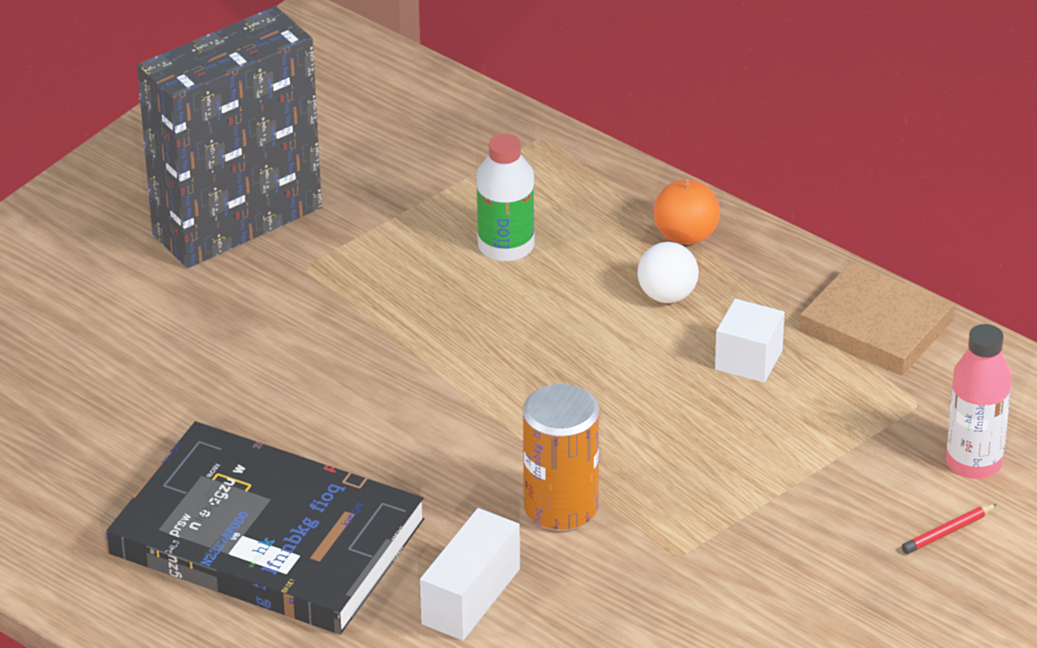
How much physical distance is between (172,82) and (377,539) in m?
0.50

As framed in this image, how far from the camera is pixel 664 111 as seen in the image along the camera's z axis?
5.37 metres

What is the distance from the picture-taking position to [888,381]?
3548mm

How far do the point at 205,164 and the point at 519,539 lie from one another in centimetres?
49.8

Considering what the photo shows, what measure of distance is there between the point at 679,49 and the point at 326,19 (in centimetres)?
156.5

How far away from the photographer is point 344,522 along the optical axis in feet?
11.08

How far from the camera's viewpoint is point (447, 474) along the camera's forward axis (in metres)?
3.46

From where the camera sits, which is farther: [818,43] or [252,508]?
[818,43]

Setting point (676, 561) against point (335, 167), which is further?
point (335, 167)

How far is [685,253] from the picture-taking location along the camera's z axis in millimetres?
3608

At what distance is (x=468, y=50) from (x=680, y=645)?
228.9 cm

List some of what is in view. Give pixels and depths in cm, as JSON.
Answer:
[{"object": "box", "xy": [230, 135], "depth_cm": 361.3}, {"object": "ball", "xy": [667, 272], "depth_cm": 359.5}]

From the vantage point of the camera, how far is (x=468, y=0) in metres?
5.57

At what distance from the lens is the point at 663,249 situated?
11.826 feet

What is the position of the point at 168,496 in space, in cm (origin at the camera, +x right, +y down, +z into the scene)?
(-30.8, 15.1, 340.3)

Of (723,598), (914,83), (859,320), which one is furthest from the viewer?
(914,83)

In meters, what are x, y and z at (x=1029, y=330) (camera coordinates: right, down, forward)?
(0.663, 0.008, 5.017)

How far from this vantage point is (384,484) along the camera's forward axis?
134.32 inches
